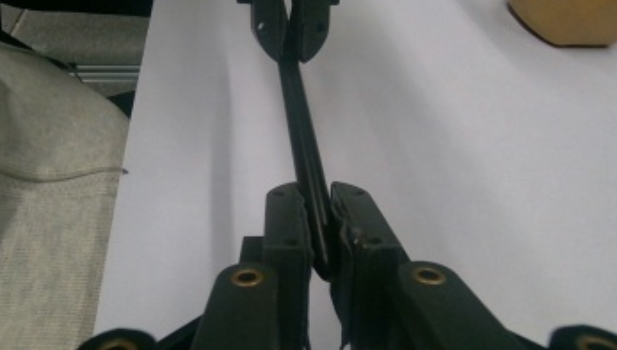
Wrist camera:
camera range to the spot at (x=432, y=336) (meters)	0.056
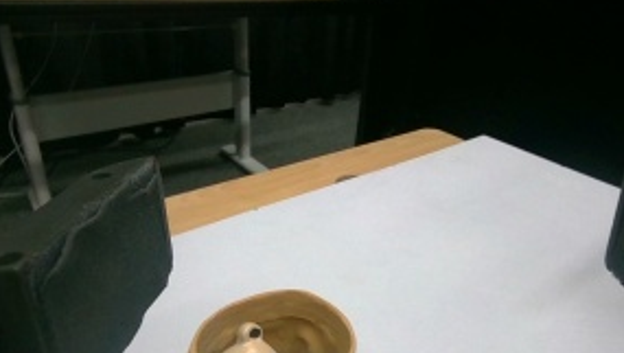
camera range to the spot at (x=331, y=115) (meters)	2.629
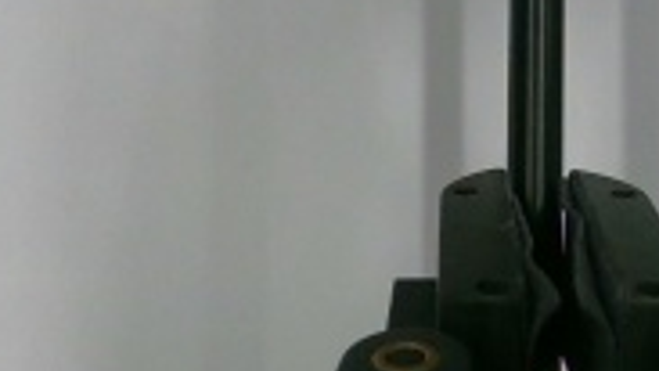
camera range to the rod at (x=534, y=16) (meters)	0.095
